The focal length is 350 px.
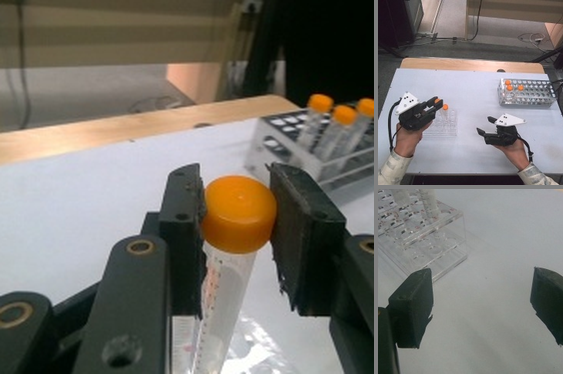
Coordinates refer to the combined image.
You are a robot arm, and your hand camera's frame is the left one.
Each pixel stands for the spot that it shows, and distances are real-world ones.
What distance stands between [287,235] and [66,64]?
161.6 cm

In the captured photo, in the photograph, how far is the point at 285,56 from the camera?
60.97 inches

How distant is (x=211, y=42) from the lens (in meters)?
1.74

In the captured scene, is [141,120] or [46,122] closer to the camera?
[141,120]

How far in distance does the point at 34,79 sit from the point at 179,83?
2.908 feet

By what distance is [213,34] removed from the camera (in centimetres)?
171.4

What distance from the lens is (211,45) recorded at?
1.75 meters

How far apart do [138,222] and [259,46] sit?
4.523 ft

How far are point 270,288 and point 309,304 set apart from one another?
0.24m

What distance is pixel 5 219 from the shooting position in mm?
332

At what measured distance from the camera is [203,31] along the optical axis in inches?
66.37

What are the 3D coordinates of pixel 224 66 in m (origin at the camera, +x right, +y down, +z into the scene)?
(0.204, -0.649, 1.860)

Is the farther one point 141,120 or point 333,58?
point 333,58

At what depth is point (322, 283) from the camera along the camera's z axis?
0.263 feet

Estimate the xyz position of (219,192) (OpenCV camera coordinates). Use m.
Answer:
(0.010, 0.002, 0.100)

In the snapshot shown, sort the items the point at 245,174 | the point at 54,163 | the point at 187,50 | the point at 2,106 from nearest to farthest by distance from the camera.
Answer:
the point at 54,163, the point at 245,174, the point at 2,106, the point at 187,50

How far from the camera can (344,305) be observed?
2.90 inches
